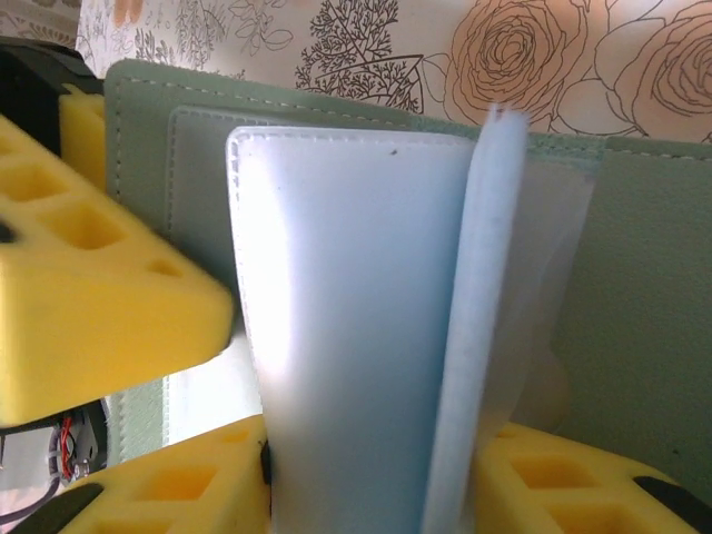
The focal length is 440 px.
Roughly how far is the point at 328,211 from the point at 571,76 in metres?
0.070

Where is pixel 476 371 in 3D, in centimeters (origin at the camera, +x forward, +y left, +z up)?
(6.6, -1.8, -1.6)

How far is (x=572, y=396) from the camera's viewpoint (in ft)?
0.294

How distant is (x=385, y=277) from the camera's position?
0.219 ft

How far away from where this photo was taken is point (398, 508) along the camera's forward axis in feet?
0.253

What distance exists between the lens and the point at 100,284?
0.219ft

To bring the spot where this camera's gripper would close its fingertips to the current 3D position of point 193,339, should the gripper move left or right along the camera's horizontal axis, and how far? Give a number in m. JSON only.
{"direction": "left", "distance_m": 0.032}

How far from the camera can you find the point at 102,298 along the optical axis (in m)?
0.068

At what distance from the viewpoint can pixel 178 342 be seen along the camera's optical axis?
0.079 metres

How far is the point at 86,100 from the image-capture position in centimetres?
10.0

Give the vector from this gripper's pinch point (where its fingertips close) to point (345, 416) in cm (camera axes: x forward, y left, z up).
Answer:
(-2.1, 0.4, 1.1)

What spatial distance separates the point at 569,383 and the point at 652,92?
0.200 feet

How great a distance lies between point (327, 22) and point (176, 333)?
0.131m

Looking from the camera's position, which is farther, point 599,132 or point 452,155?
point 599,132

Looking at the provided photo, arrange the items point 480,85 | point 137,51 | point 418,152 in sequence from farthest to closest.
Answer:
point 137,51
point 480,85
point 418,152

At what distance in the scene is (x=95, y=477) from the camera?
0.212ft

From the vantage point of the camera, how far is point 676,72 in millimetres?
83

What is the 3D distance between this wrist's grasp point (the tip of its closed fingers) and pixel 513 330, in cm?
3.9

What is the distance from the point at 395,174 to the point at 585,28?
67 millimetres

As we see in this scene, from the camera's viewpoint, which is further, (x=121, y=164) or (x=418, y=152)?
(x=121, y=164)

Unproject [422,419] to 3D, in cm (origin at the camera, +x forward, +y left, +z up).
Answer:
(7.3, -1.1, -2.6)

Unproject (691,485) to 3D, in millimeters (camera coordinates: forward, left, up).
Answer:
(77, -59, -39)

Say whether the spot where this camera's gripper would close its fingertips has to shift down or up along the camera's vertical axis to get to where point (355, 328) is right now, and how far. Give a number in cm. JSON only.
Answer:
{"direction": "up", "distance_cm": 2.6}

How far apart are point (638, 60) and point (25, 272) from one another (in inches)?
4.54

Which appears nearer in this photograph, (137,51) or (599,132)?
(599,132)

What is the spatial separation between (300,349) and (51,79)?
0.086m

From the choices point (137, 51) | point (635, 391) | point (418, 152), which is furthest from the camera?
point (137, 51)
